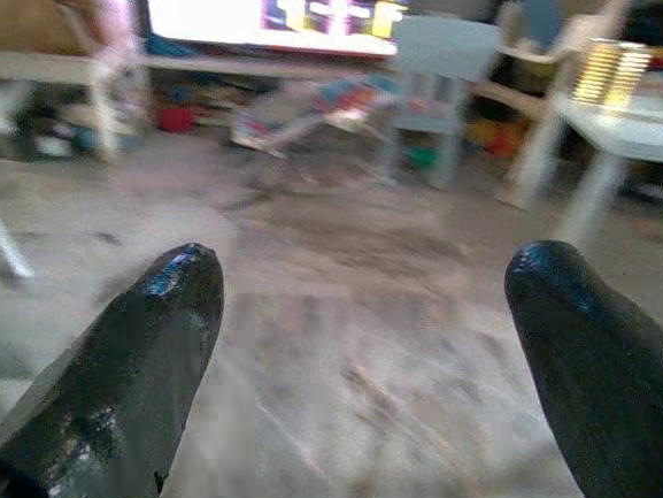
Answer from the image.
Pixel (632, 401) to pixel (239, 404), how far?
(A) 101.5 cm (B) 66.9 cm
A
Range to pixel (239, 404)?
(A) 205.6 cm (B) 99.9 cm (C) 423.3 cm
B
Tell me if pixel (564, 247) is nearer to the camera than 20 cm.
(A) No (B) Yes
B
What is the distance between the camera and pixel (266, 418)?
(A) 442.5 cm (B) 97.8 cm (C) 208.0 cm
B
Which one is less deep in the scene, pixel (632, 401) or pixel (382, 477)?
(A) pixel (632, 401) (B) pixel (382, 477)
A
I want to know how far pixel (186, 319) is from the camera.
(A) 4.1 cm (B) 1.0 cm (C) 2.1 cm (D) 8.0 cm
D
